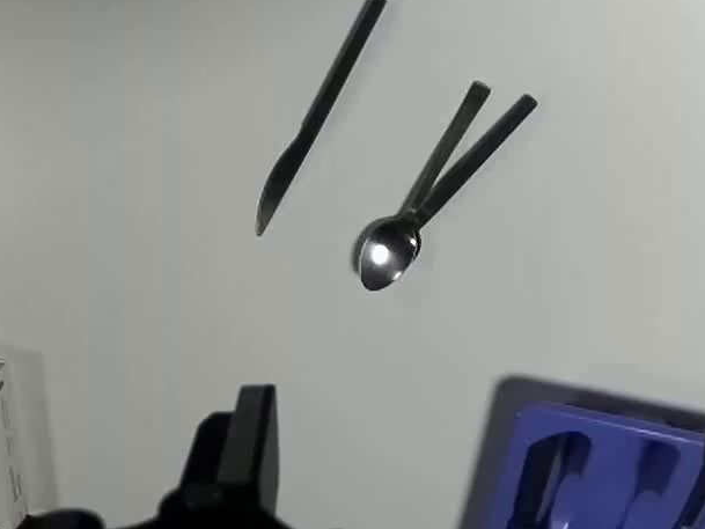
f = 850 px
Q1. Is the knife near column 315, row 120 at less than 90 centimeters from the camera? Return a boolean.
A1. true

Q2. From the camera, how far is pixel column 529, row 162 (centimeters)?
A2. ~61.1 centimeters

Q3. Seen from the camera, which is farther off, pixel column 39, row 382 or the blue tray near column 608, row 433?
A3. pixel column 39, row 382

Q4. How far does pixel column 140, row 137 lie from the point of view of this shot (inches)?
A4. ~26.5 inches

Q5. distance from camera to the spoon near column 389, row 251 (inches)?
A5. ~26.1 inches

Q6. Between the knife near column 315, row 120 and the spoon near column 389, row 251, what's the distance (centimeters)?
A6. ~11.5 centimeters

